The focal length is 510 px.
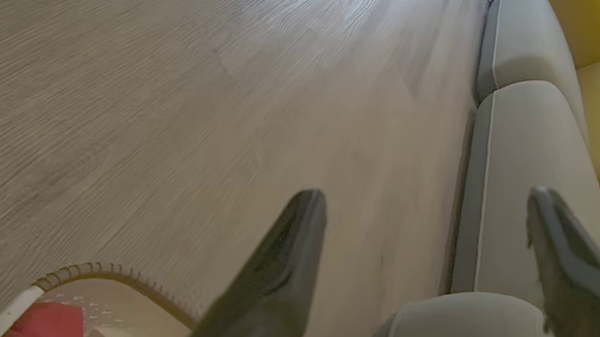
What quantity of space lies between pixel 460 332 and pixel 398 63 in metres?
0.923

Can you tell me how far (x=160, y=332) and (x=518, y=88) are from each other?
5.216ft

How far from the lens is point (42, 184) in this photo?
57.9cm

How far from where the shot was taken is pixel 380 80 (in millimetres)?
1295

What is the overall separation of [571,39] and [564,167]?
6.173ft

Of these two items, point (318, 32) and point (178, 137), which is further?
point (318, 32)

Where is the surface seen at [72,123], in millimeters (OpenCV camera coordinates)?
(-239, -51, 624)

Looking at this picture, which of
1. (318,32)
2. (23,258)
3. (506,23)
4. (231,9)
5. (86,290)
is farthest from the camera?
(506,23)

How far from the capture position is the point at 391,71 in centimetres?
137.2

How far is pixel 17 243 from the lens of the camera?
1.785 ft

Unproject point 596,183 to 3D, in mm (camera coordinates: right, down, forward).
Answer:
(1012, 60, 1571)

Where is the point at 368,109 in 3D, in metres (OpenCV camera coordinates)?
(0.156, -0.140, 1.190)

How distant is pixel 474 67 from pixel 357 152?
4.159 feet

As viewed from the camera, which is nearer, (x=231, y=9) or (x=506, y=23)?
(x=231, y=9)

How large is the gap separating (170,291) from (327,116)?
0.502 meters

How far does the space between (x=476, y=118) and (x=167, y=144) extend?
4.258ft

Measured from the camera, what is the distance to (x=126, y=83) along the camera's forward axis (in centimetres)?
69.1

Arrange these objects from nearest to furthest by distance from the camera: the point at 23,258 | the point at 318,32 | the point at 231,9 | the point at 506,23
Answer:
the point at 23,258 < the point at 231,9 < the point at 318,32 < the point at 506,23

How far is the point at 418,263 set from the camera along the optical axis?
114.7 cm

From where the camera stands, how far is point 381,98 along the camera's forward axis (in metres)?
1.264

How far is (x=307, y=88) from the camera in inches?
39.59

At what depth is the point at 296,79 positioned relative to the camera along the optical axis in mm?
991

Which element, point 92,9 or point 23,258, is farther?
point 92,9
